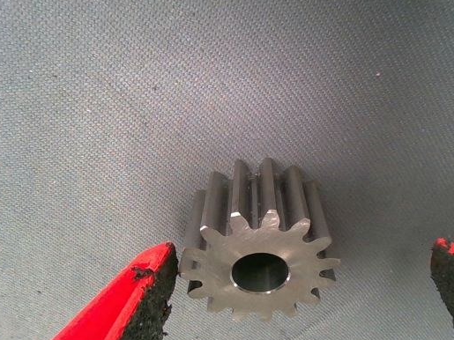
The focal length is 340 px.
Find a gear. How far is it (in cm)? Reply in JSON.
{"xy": [251, 265], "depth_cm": 9.6}
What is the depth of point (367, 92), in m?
0.091
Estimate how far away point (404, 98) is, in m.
0.092
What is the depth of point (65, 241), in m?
0.109
